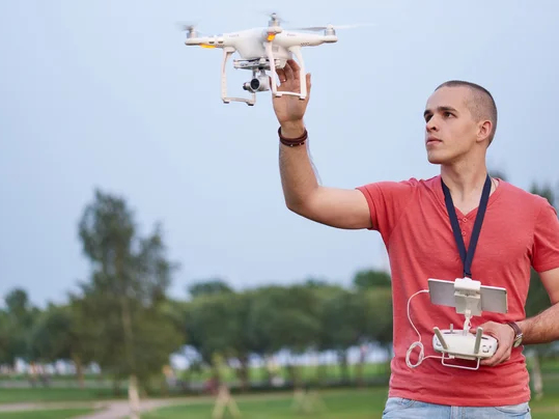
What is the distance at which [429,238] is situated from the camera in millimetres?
4408

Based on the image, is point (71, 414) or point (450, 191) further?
point (71, 414)

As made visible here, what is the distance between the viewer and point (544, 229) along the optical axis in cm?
452

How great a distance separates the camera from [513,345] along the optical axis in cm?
426

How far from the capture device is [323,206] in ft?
14.7

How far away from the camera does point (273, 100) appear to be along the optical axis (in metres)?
4.18

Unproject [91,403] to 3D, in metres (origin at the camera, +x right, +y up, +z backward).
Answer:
(-13.96, -14.46, -78.63)

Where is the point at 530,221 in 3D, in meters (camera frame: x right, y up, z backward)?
(1.07, -0.05, -4.49)

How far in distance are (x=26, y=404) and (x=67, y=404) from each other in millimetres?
2895

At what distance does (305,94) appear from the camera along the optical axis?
161 inches

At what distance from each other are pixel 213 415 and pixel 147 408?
12305 mm

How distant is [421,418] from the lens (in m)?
4.25

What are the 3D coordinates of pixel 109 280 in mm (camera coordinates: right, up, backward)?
(-8585, -3586, -53364)

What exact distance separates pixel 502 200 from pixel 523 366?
710 millimetres

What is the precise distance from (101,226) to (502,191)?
162 ft

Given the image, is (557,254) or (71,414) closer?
(557,254)

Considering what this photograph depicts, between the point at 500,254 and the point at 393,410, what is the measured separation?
0.78m

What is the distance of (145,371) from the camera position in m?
54.8

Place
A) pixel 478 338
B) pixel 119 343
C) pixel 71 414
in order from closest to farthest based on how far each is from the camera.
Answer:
pixel 478 338 < pixel 119 343 < pixel 71 414

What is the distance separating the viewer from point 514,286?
172 inches

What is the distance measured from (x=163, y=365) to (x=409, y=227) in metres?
52.4

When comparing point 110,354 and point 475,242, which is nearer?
point 475,242

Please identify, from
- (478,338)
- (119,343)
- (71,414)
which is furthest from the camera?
(71,414)
